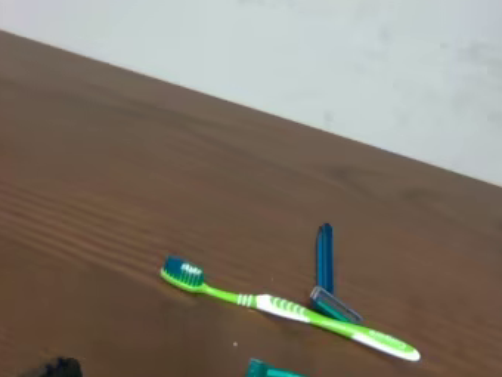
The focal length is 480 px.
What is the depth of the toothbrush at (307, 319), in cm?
32.7
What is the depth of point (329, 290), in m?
0.361
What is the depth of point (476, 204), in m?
0.553
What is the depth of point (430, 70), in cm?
55.7
